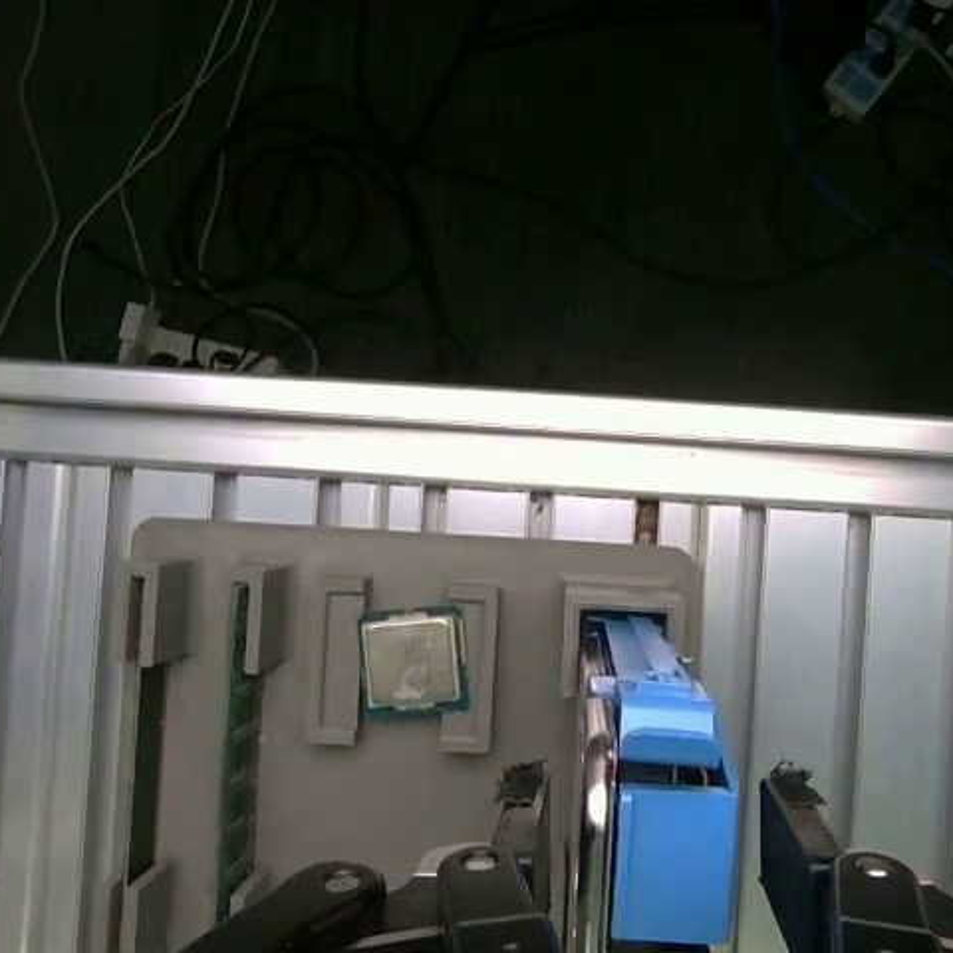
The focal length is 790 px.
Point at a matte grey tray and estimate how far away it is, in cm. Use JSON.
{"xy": [205, 566], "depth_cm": 28.2}
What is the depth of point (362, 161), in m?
1.112
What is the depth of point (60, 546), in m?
0.291
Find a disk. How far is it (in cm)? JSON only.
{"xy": [660, 874], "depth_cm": 13.3}
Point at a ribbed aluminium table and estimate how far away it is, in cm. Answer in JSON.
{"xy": [938, 658], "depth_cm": 29.2}
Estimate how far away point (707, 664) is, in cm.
29.2
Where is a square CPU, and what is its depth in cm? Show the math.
Pixel: (411, 662)
Opposite edges: (362, 665), (465, 656)
Size in the image = sqrt((465 - 362)**2 + (665 - 656)**2) = 103 px
Physical size ~ 3.6 cm
Distance from the camera = focal length * physical size / size in the image = 790 * 3.6 / 103 = 27.6 cm
